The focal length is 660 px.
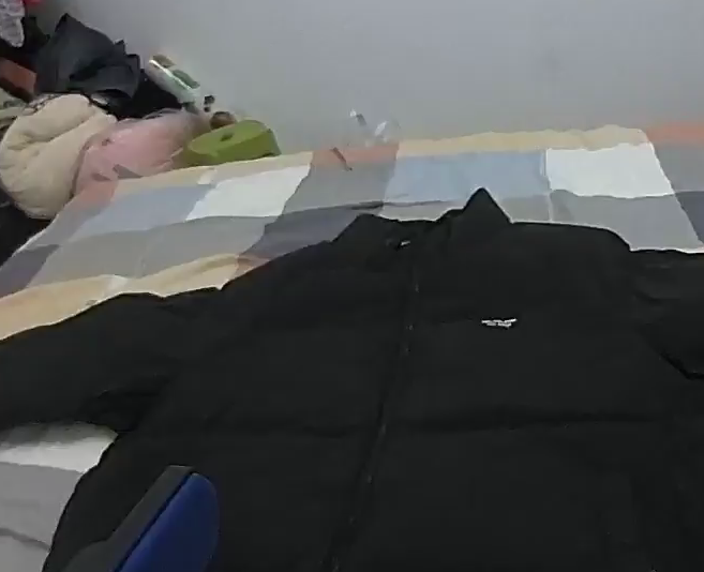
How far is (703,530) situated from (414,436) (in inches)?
9.04

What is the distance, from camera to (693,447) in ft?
1.39

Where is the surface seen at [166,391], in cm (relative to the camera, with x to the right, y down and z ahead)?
(-18.7, 10.3, 63.5)

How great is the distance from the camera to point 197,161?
74.61 inches

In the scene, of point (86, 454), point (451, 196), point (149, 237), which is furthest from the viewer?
point (149, 237)

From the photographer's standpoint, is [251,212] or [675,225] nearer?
[675,225]

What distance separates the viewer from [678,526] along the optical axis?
0.37 m

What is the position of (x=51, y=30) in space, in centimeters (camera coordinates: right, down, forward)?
(-112.2, -89.3, 208.5)

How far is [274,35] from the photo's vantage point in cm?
196.0

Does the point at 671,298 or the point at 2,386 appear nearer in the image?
the point at 671,298

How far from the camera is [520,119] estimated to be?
1914 mm

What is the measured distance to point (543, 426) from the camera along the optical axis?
0.48 metres

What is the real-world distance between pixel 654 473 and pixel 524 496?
0.311 feet

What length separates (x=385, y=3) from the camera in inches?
72.01

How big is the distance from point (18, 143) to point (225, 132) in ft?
2.18

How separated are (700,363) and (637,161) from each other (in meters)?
0.51

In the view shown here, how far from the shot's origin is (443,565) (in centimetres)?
38.6

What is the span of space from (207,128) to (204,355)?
1549mm

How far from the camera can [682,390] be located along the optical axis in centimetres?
47.1

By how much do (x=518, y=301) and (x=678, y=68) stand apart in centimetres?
147.5

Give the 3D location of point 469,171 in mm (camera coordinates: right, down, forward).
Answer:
(178, -175, 987)

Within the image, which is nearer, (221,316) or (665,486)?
(665,486)

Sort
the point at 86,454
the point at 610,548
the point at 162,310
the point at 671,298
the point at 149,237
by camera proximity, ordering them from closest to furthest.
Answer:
1. the point at 610,548
2. the point at 671,298
3. the point at 86,454
4. the point at 162,310
5. the point at 149,237
